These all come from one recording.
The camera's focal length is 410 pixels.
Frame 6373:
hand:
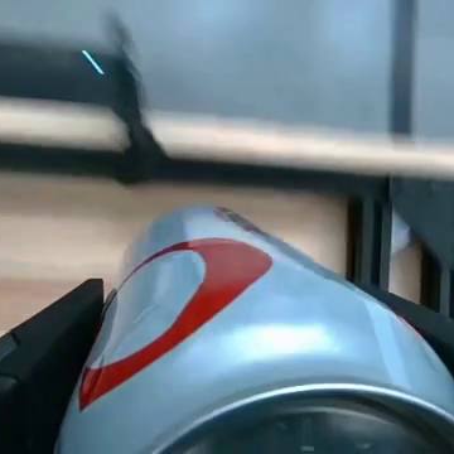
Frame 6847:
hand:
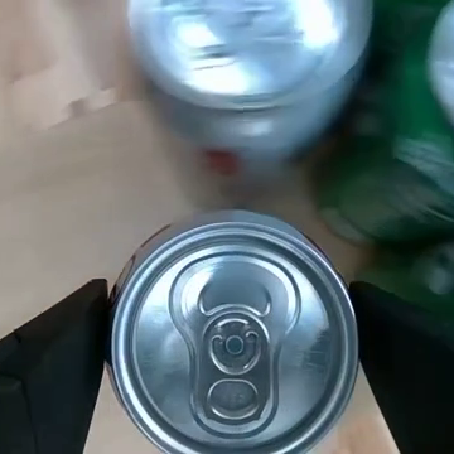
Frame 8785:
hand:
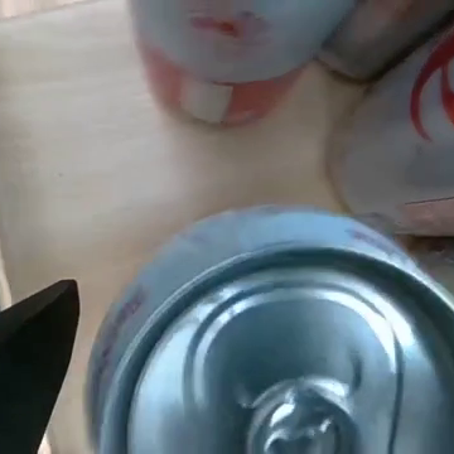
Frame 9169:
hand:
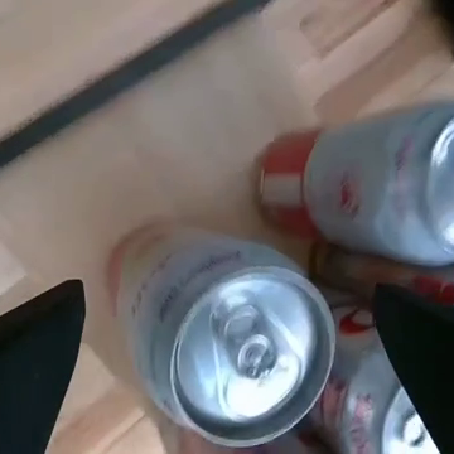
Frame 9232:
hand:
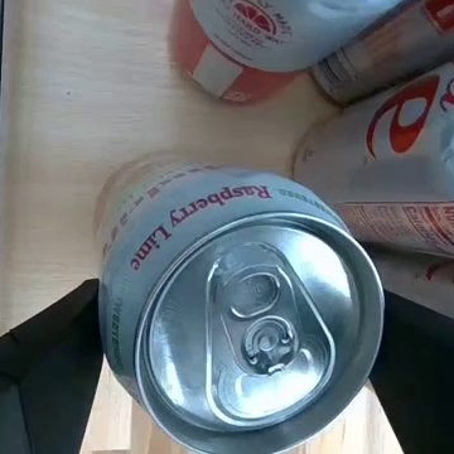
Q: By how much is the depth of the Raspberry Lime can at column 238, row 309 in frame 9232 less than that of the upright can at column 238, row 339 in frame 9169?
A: 0.039 m.
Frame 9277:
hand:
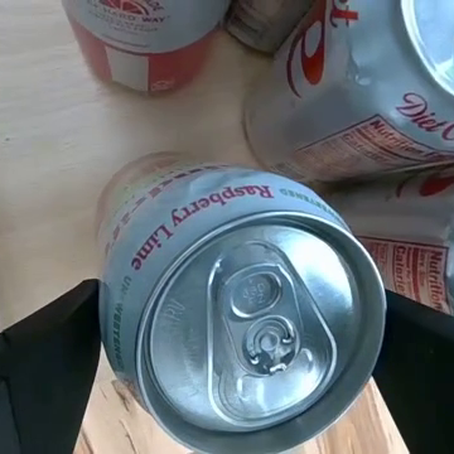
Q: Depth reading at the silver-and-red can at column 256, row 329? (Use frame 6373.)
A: 0.062 m.
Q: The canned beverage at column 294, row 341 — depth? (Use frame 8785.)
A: 0.060 m.
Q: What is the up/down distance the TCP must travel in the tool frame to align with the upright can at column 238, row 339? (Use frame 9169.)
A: 0.018 m down.
